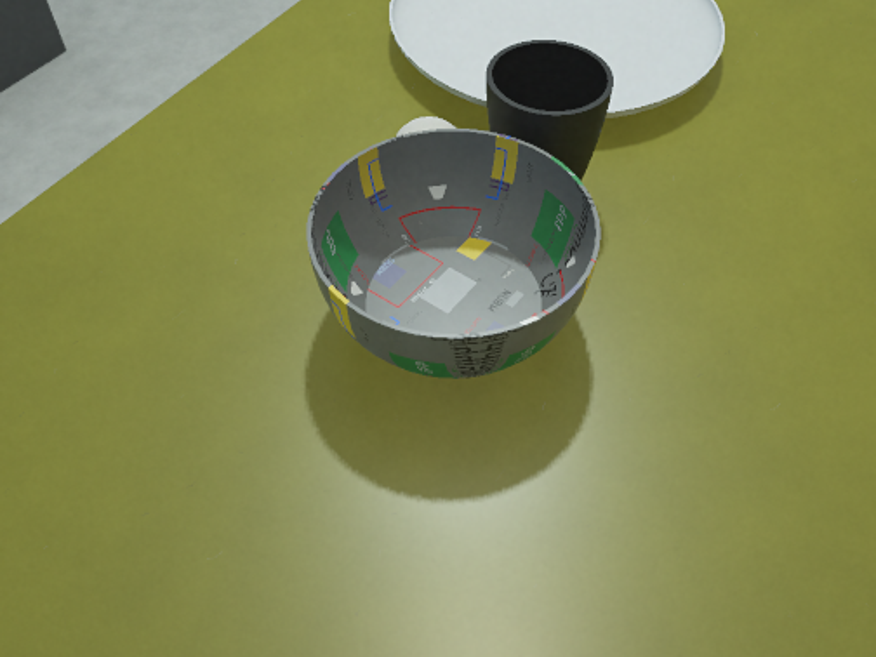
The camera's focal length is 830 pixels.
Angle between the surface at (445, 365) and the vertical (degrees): 14
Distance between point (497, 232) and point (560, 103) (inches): 3.3
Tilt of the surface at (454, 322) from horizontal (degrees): 0
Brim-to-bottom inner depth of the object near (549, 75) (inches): 2.6
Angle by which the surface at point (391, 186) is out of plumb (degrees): 16
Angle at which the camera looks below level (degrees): 52
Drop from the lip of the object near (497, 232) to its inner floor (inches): 2.0
